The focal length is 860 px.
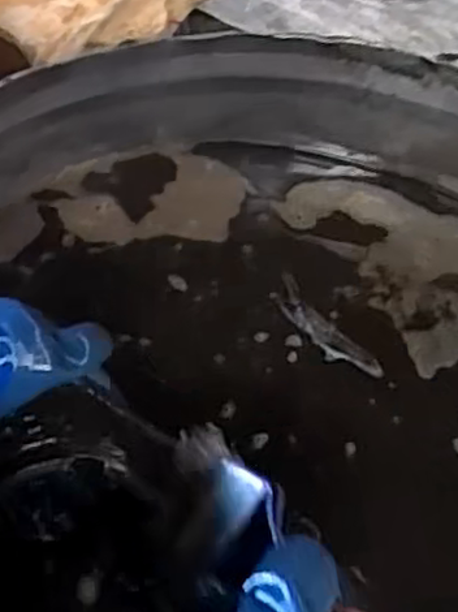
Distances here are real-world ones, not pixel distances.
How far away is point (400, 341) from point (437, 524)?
0.122m

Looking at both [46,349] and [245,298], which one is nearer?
[46,349]

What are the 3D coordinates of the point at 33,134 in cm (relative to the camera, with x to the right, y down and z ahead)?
(-13.4, -11.7, 57.4)

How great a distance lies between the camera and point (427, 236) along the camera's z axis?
0.652 m

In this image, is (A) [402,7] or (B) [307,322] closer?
(B) [307,322]

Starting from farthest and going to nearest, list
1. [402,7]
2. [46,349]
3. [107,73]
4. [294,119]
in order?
1. [402,7]
2. [294,119]
3. [107,73]
4. [46,349]

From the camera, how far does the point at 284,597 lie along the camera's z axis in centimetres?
33.9

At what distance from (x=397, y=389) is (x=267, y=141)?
0.212 meters

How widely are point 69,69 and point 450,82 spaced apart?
270 millimetres

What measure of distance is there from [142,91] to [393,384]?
10.18 inches

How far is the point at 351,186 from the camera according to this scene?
0.662 meters

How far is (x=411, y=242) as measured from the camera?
25.36 inches

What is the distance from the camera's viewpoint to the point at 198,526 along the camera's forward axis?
0.448 m

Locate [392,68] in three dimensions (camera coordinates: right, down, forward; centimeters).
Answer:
(11.8, -17.0, 61.6)

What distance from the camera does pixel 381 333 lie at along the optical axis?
1.970ft

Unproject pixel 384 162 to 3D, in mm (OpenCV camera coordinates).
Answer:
(121, -112, 678)

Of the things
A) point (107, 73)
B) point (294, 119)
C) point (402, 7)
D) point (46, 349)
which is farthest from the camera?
point (402, 7)

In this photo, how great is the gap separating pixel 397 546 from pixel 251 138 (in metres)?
0.305

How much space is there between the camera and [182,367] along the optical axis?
557mm

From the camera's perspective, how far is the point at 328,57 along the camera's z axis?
61.2cm

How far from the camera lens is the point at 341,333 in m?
0.590

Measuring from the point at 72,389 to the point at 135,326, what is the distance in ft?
0.476
